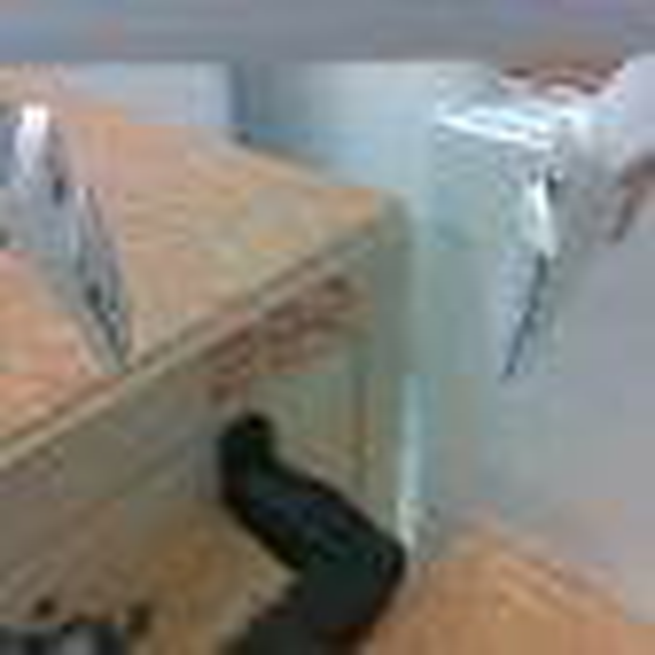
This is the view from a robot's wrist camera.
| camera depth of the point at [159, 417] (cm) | 26.5 |
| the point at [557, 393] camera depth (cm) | 40.5 |
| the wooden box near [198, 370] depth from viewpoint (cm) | 27.3 |
